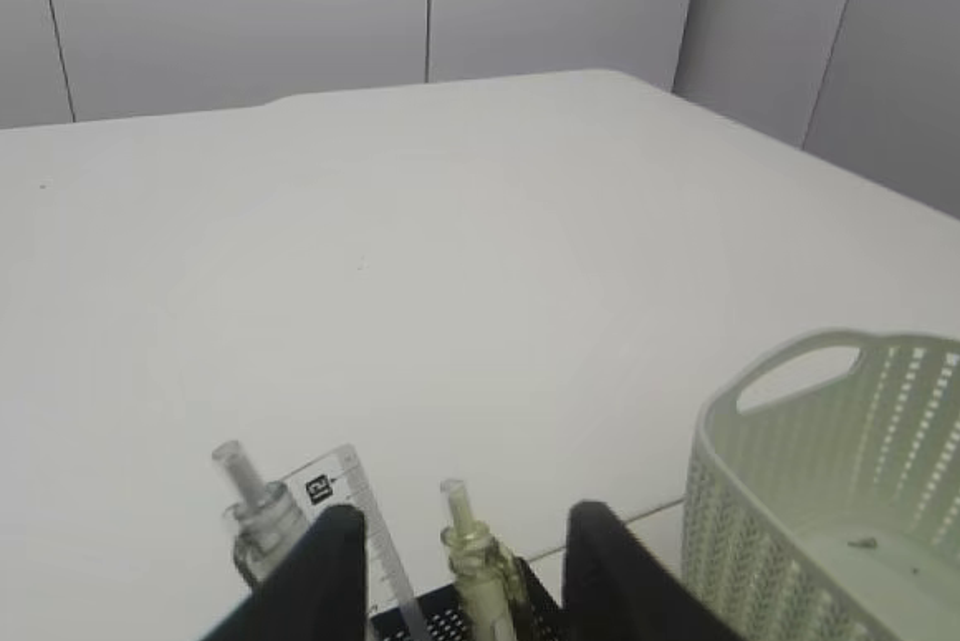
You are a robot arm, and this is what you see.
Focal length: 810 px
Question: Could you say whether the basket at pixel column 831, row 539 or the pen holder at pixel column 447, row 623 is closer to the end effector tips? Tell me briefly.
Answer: Closest is the pen holder.

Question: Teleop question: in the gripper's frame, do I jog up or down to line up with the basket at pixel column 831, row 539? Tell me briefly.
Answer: It's down in the gripper's frame.

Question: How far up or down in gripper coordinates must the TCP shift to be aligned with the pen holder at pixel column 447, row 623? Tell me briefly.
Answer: Shift 0.063 m down.

